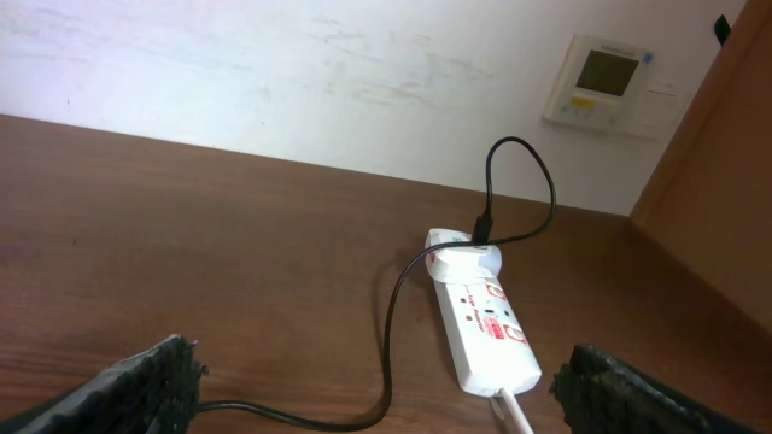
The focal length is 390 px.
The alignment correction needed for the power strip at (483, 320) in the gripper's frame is 3 inches right and 6 inches down.
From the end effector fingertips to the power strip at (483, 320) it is 10 inches.
